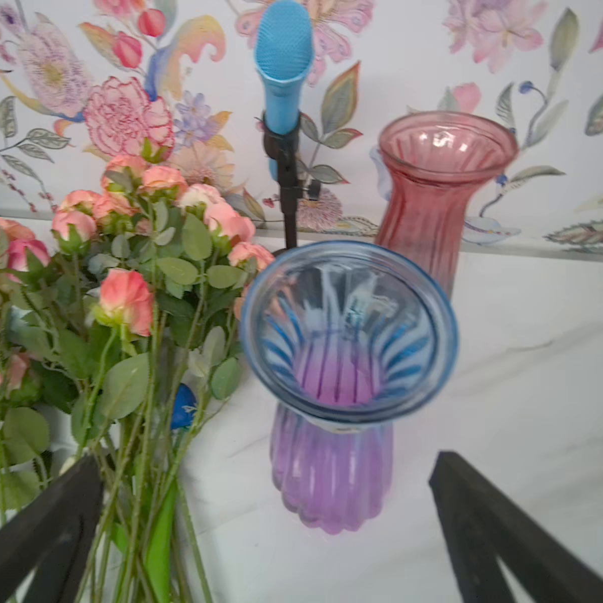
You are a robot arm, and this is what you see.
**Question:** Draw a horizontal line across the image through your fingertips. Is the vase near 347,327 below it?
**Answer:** no

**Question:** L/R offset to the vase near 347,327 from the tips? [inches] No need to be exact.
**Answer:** right 2

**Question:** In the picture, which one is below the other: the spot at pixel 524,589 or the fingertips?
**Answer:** the spot at pixel 524,589

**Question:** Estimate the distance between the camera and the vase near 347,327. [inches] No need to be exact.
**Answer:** 8

